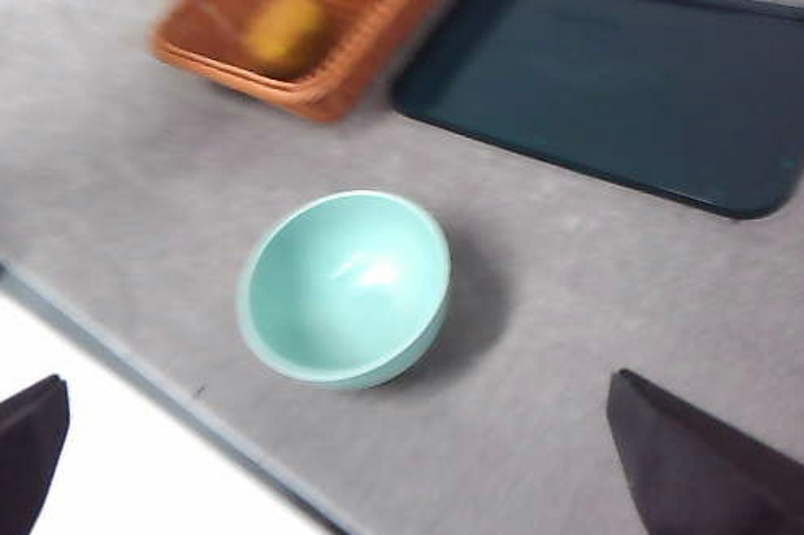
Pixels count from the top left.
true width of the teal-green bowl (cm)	11.6
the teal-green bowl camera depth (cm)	44.7
